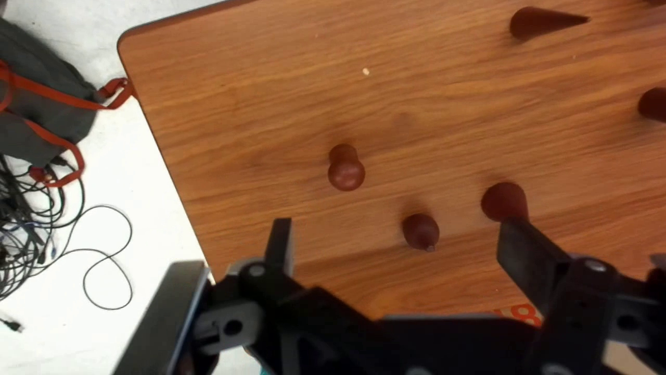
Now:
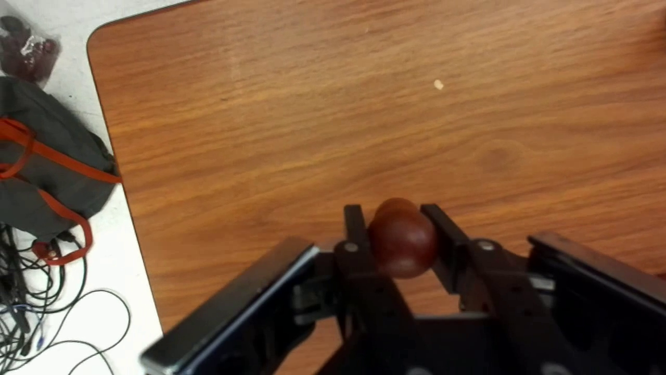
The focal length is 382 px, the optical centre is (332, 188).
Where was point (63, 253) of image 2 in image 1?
[59, 176]
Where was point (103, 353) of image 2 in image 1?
[112, 257]
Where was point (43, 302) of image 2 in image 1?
[49, 219]
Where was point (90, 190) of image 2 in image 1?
[75, 117]
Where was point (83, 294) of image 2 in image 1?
[85, 210]
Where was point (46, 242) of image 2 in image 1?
[41, 168]
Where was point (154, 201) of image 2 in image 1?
[181, 154]
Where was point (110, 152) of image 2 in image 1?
[87, 81]
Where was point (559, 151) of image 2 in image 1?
[441, 112]
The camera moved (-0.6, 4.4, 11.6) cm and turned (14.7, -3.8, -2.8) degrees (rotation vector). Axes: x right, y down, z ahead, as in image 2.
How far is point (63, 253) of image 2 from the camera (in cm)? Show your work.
In image 1: (59, 176)
Lens distortion: small
Without the rotation = (59, 176) rotated by (-14.7, 3.8, 2.8) degrees = (89, 261)
Disparity in x = 89 - 63 = 26 px
Pixels from centre = 89 - 332 = -243 px
Depth = (focal length * move right - pixels from centre * move ahead) / disparity = (382 * (-0.6) - (-243) * 11.6) / 26 = (-229.2 - (-2818.8)) / 26 = 2589.6 / 26 = 99.6 cm
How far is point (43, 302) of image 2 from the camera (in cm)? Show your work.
In image 1: (49, 219)
Lens distortion: small
Without the rotation = (49, 219) rotated by (-14.7, 3.8, 2.8) degrees = (70, 304)
Disparity in x = 70 - 43 = 27 px
Pixels from centre = 70 - 332 = -262 px
Depth = (focal length * move right - pixels from centre * move ahead) / disparity = (382 * (-0.6) - (-262) * 11.6) / 27 = (-229.2 - (-3039.2)) / 27 = 2810 / 27 = 104.1 cm
